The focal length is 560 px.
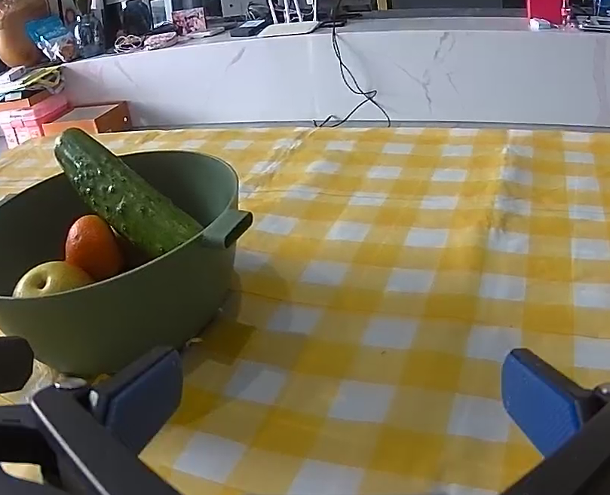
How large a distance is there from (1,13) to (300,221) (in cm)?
232.7

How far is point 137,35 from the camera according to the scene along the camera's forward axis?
2274mm

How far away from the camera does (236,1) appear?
205.4 centimetres

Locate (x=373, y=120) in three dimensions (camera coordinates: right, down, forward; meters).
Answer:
(0.227, -0.426, 1.851)

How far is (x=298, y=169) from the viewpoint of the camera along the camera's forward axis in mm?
570

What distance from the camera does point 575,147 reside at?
53.4 cm

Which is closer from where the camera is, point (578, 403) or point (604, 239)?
point (578, 403)

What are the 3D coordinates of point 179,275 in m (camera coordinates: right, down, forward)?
(-0.068, 0.015, 0.302)

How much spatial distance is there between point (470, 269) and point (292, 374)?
5.85 inches

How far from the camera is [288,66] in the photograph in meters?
1.84

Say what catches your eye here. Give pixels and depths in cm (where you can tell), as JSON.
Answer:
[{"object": "cucumber", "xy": [125, 195], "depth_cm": 35.0}, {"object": "apple", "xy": [50, 279]}]

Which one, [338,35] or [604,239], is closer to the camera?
[604,239]

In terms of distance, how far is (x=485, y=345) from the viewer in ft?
1.04

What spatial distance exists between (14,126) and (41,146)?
1661mm

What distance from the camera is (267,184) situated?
21.68 inches

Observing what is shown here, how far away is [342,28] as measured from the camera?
1.78m

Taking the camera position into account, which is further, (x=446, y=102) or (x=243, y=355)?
(x=446, y=102)

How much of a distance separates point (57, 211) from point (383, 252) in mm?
259
